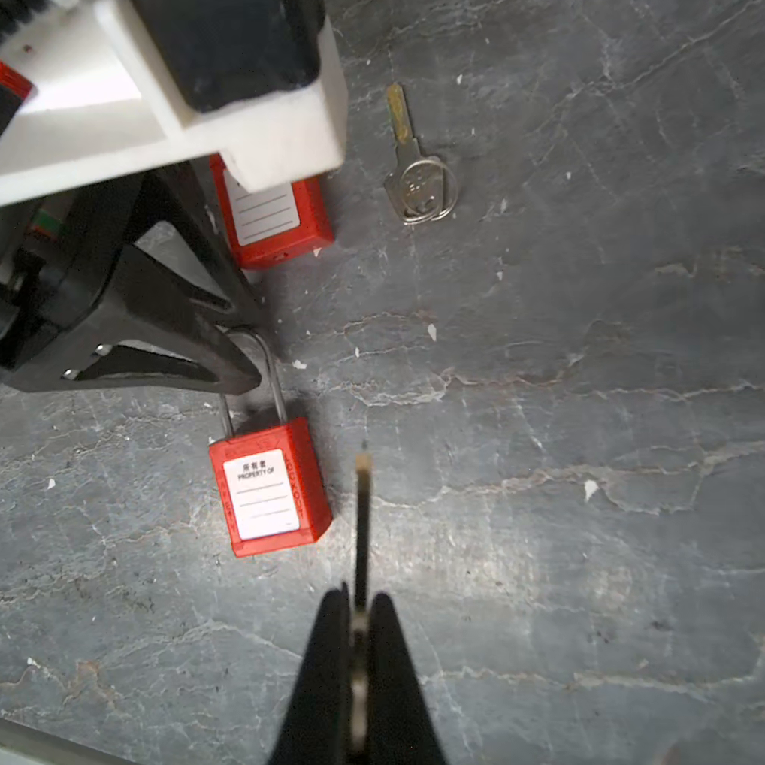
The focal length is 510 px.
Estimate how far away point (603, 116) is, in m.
0.183
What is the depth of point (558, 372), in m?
0.189
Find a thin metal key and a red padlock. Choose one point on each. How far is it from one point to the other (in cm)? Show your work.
Thin metal key: pixel (420, 187), depth ≈ 20.0 cm
Red padlock: pixel (264, 466), depth ≈ 20.3 cm
Gap in the image plane ≈ 12.0 cm
Depth gap = 20.3 - 20.0 = 0.3 cm
Total distance = √(gap in the image plane² + depth gap²) = √(12.0² + 0.3²) = 12.0 cm
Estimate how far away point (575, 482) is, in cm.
18.9
